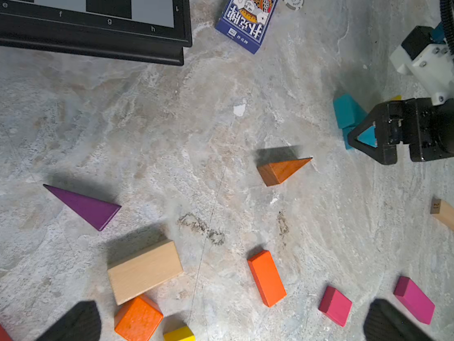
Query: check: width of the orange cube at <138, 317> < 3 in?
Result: yes
